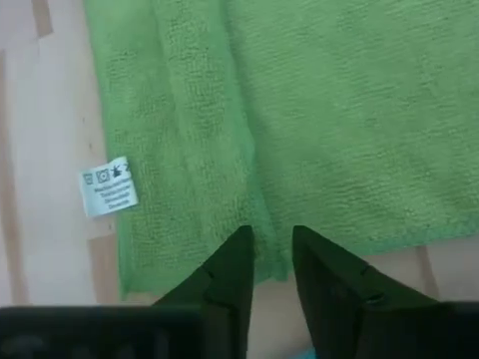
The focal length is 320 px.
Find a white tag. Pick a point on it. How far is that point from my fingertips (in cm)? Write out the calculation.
Where the fingertips would meet: at (272, 235), depth ≈ 10.9 cm
White tag: at (108, 192), depth ≈ 14.1 cm
Ahead = object depth − fingertip depth = 14.1 − 10.9 = 3.2 cm
Right of the fingertips ≈ -6.9 cm
Down from the fingertips ≈ -1.3 cm
Distance = √(ahead² + right² + down²) = √(3.2² + (-6.9)² + (-1.3)²) = 7.7 cm
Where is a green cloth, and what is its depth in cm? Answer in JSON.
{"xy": [350, 118], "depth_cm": 12.3}
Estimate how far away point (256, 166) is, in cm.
12.9
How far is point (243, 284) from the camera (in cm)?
7.4
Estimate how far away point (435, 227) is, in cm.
11.5
